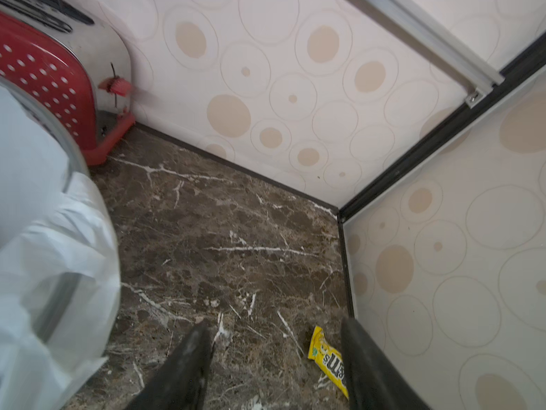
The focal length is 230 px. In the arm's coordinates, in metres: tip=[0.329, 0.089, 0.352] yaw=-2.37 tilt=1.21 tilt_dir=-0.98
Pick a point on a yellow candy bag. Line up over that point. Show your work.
Yellow candy bag: pixel (324, 355)
Spot straight below the gripper: (174, 390)
Offset right in the picture ≈ 0.247 m
Offset up in the picture ≈ 0.054 m
Picture right, in the arm's axes = (cos(yaw), sin(yaw)) = (cos(-2.37), sin(-2.37)) = (-0.717, -0.697)
Picture up, in the arm's axes = (-sin(yaw), cos(yaw)) = (0.697, -0.717)
Move = offset right × picture right + offset up × picture up = 0.247 × (-0.717, -0.697) + 0.054 × (0.697, -0.717) = (-0.139, -0.211) m
Target = tip + move = (0.329, 0.089) + (-0.139, -0.211) = (0.190, -0.122) m
Length of the move = √((-0.139)² + (-0.211)²) = 0.253 m
Lined up before the move (within 0.02 m)? 0.253 ≥ 0.02, so no
